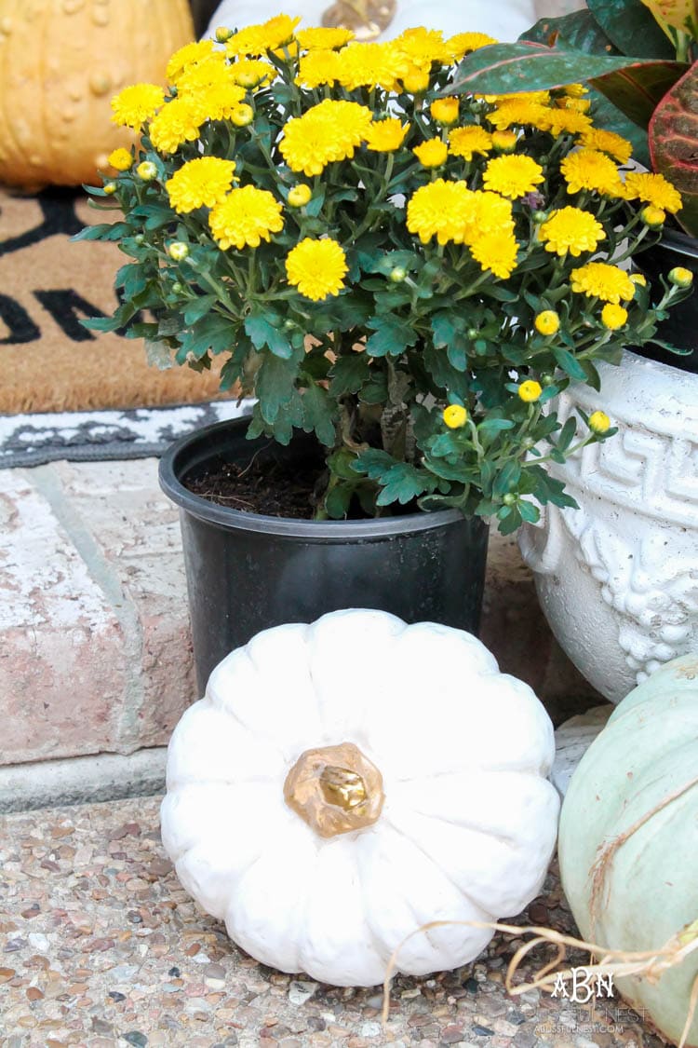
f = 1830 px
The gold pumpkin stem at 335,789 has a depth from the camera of 104.7cm.
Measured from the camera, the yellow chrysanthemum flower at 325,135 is 104.9cm away.
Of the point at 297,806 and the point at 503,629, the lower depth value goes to the point at 297,806.
